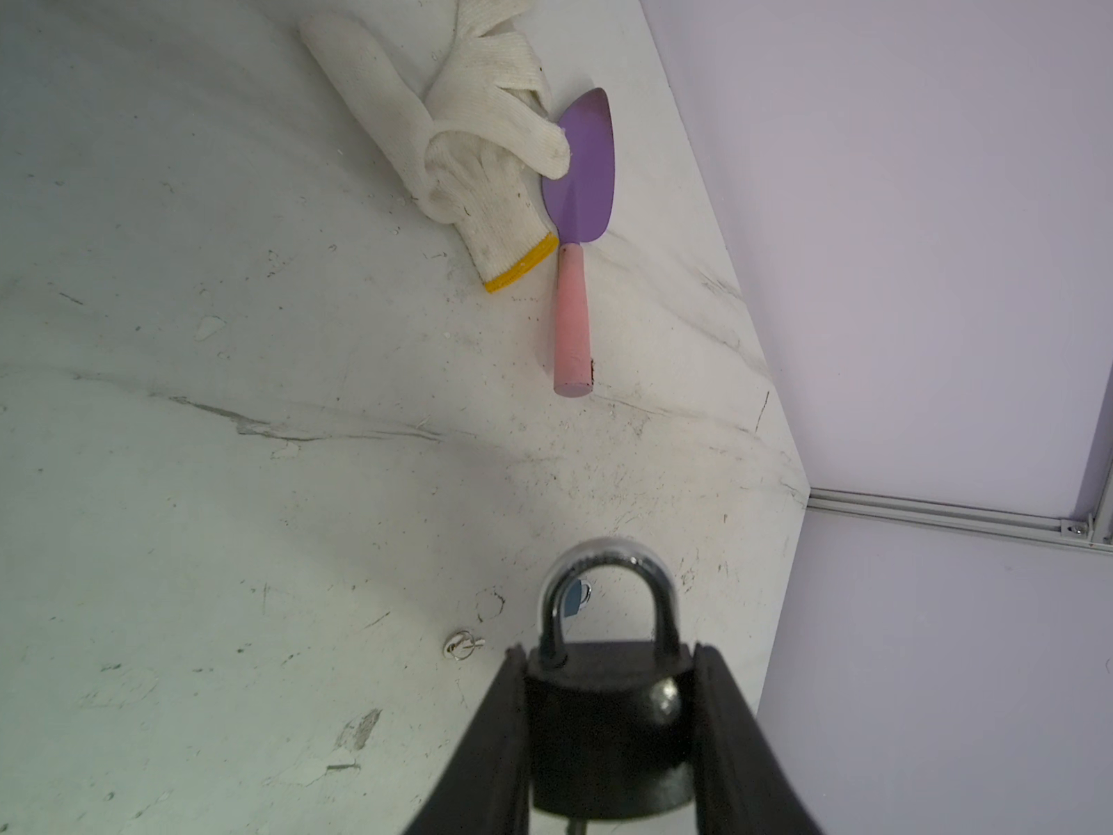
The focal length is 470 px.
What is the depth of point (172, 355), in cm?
18.2
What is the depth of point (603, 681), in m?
0.083
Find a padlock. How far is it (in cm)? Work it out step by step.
Pixel: (606, 691)
Endpoints: (526, 679), (693, 678)
Apparent size = √((693 − 526)² + (679 − 678)²) = 167 px
True size ≈ 3.0 cm
Depth = focal length × true size / apparent size = 470 × 3.0 / 167 = 8.4 cm
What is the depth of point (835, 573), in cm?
80.3
